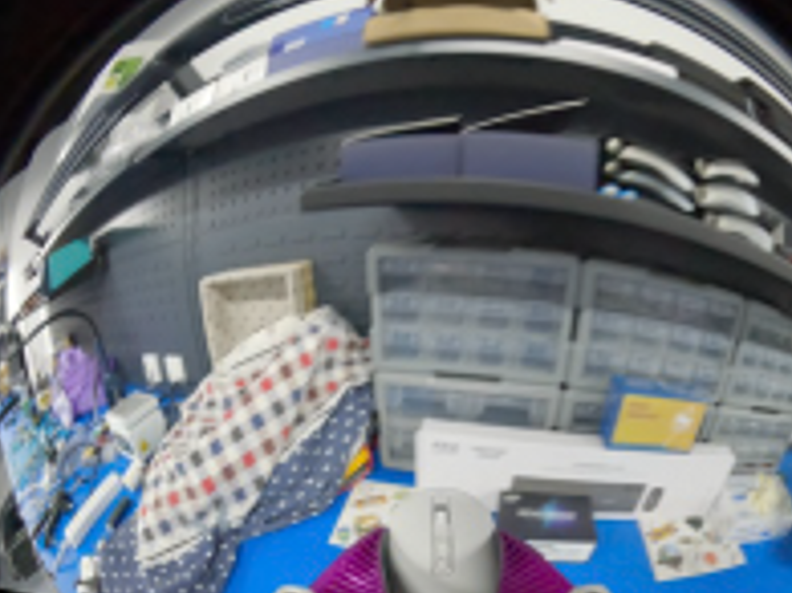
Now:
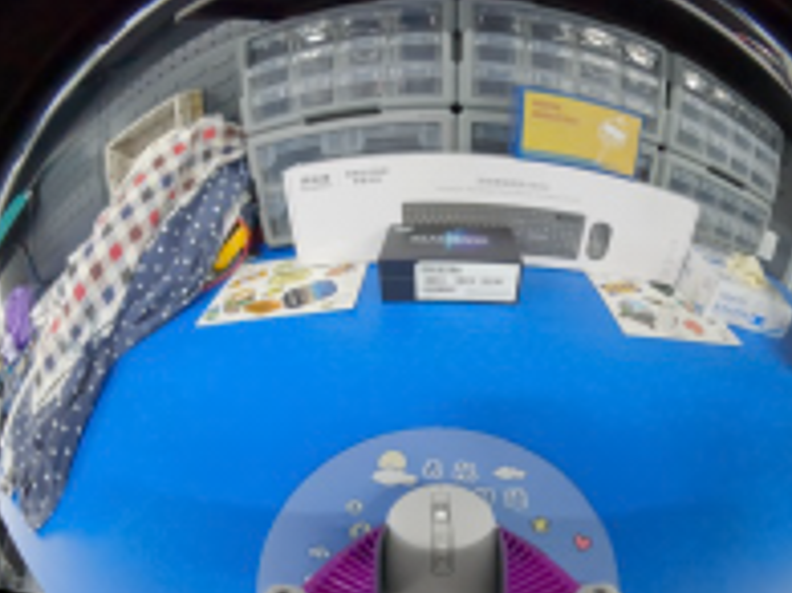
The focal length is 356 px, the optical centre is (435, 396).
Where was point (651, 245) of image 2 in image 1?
[692, 495]
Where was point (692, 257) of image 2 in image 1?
[722, 496]
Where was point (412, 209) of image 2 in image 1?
[520, 480]
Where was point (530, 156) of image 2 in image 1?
[616, 446]
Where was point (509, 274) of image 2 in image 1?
[586, 548]
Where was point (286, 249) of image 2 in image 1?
[403, 475]
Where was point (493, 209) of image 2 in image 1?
[580, 483]
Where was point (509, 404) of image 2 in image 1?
out of view
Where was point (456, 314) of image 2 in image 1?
hidden
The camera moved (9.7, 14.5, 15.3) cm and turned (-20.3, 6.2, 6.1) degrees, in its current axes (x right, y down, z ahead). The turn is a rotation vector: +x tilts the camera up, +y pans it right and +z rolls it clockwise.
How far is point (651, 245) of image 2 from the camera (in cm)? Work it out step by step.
In image 1: (692, 495)
Lens distortion: too large to triangulate
Depth by eye ≈ 37.7 cm
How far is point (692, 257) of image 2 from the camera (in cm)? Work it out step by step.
In image 1: (722, 496)
Lens distortion: too large to triangulate
Depth by eye ≈ 36.3 cm
